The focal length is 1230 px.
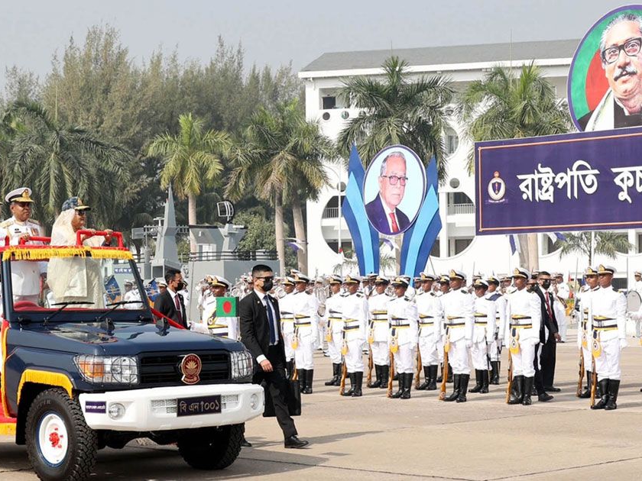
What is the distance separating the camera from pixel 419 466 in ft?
36.1

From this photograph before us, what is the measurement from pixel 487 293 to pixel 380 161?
9495mm

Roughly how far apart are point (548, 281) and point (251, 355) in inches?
436

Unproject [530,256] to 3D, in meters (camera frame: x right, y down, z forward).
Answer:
(8.25, 0.65, 48.12)

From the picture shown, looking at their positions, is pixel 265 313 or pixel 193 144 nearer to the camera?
pixel 265 313

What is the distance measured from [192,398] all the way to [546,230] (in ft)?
65.7

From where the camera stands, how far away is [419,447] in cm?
1235

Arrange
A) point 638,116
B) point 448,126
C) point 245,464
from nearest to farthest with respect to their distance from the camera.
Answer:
point 245,464
point 638,116
point 448,126

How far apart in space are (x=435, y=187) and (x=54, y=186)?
24028 millimetres

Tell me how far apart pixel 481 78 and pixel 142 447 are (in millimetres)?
57231

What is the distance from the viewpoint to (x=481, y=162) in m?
29.7

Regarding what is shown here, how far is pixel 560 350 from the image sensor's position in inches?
1208

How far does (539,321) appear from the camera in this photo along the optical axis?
57.9 ft

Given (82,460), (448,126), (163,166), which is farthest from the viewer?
(163,166)

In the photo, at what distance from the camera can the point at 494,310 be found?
19.5 m

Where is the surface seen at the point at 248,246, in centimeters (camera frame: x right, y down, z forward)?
(-433, 34, 7360)

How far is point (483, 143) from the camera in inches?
1163

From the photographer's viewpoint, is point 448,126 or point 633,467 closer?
point 633,467

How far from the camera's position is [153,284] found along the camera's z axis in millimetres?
28924

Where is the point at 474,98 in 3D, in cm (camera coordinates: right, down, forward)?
(577, -534, 4611)

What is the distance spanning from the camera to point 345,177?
6837cm

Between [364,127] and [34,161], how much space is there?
13.4 metres
